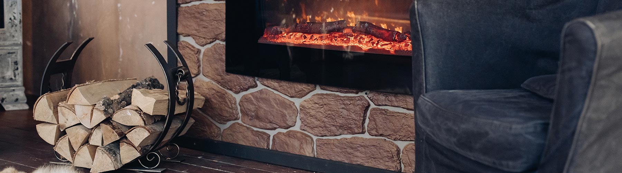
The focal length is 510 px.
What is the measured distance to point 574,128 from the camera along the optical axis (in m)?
0.82

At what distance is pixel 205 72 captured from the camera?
221 cm

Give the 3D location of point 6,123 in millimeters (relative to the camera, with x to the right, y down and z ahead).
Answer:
(-1567, 190, 2629)

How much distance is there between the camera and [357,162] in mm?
1938

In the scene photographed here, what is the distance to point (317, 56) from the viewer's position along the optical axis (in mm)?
1916

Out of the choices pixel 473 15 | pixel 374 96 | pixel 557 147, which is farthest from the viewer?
pixel 374 96

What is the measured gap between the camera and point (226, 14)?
208cm

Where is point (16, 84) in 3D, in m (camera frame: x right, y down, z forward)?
(-1.73, -0.01, 2.99)

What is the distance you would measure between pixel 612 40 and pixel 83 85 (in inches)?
67.9

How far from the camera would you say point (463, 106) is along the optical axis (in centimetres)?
105

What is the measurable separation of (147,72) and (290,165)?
1011 mm

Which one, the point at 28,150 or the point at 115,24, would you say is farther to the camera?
the point at 115,24

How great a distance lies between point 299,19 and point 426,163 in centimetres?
92

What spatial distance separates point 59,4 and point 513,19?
2.69 metres

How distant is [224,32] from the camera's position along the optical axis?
2.13m

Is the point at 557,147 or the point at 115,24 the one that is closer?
the point at 557,147

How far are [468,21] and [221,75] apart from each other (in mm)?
1188

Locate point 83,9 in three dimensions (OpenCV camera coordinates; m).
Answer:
(-1.30, -0.44, 2.91)

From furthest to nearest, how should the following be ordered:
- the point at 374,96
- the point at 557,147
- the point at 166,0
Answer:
the point at 166,0
the point at 374,96
the point at 557,147

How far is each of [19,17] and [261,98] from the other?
1729mm

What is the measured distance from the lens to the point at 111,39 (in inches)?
109

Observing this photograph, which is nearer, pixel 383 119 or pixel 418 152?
pixel 418 152

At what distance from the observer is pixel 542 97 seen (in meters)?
1.12
